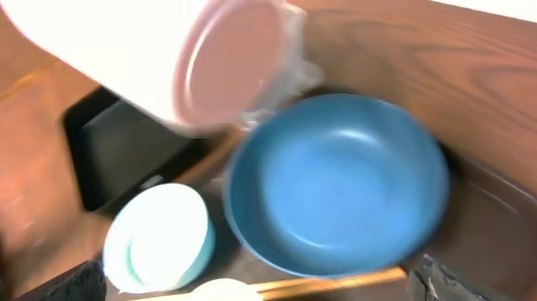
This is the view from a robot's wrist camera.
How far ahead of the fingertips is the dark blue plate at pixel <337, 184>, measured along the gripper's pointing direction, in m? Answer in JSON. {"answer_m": 0.230}
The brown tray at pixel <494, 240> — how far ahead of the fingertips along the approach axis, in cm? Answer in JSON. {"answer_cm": 14.4}
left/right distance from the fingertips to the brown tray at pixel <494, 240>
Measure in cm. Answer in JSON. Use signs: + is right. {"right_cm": 20.3}
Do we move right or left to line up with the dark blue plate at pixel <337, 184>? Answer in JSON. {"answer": "right"}
